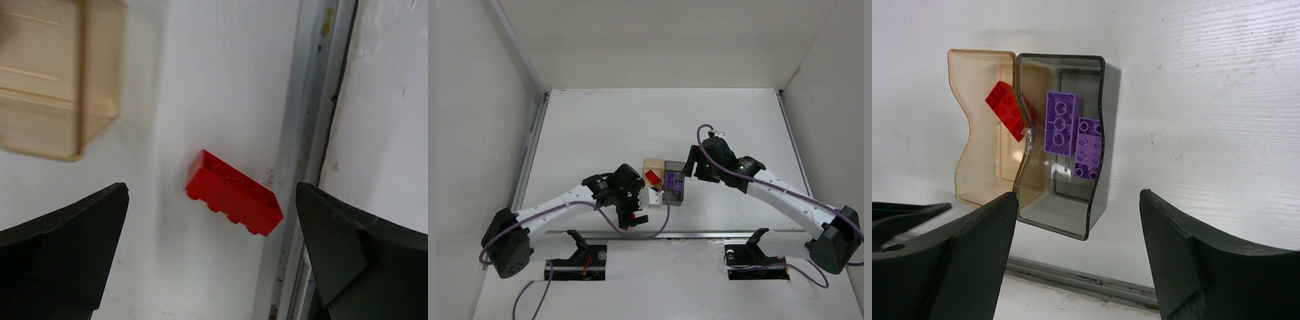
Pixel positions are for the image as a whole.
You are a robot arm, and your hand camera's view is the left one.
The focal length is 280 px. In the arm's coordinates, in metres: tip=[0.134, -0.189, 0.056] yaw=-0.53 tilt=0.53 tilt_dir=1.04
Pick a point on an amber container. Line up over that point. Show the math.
Amber container: pixel (52, 74)
Going straight down, the gripper lands at: (210, 174)
Error right in the image ≈ -0.097 m
Error up in the image ≈ 0.057 m
Image right, in the arm's axes = (cos(yaw), sin(yaw)) = (cos(-0.53), sin(-0.53)) = (0.863, -0.506)
Image up, in the arm's axes = (-sin(yaw), cos(yaw)) = (0.506, 0.863)
Move = error right * image right + error up * image up = -0.097 * (0.863, -0.506) + 0.057 * (0.506, 0.863) = (-0.055, 0.098) m
Target = tip + move = (0.134, -0.189) + (-0.055, 0.098) = (0.079, -0.091) m
Distance to move = sqrt((-0.055)^2 + 0.098^2) = 0.112 m
Already lined up (within 0.02 m)? 0.112 >= 0.02, so no
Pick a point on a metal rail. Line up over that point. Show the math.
Metal rail: pixel (314, 125)
Going straight down, the gripper lands at: (210, 174)
Error right in the image ≈ 0.073 m
Error up in the image ≈ 0.018 m
Image right, in the arm's axes = (cos(yaw), sin(yaw)) = (cos(-0.53), sin(-0.53)) = (0.863, -0.506)
Image up, in the arm's axes = (-sin(yaw), cos(yaw)) = (0.506, 0.863)
Move = error right * image right + error up * image up = 0.073 * (0.863, -0.506) + 0.018 * (0.506, 0.863) = (0.072, -0.021) m
Target = tip + move = (0.134, -0.189) + (0.072, -0.021) = (0.206, -0.210) m
Distance to move = sqrt(0.072^2 + (-0.021)^2) = 0.075 m
Already lined up (within 0.02 m)? 0.075 >= 0.02, so no
